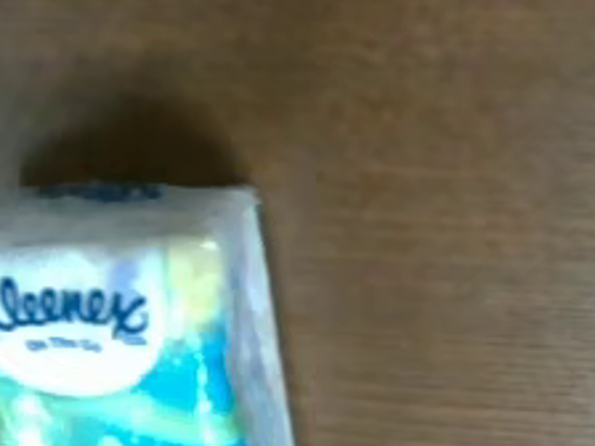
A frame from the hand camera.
Please report the distance between the lens and the point at (564, 420). Roughly is fine.
Answer:
0.15 meters
Along the viewing direction, how far away is the point at (551, 362)? Roughly is fine.
Answer:
0.15 meters
Compute the depth of the point at (317, 19) in camera coordinates. Roughly is fine.
Answer:
0.14 meters
Say whether the point at (243, 357) is located less than 0.2 meters from the camera that shot this.
Answer:
Yes
How far is it from the point at (41, 426) over to the point at (168, 62)? Roughly is fine.
Answer:
0.06 meters
Looking at this photo, what's the depth of the point at (11, 200)? Roughly is fine.
Answer:
0.16 meters
Compute the depth of the point at (41, 426) in camera coordinates. Roughly is fine.
Answer:
0.14 meters
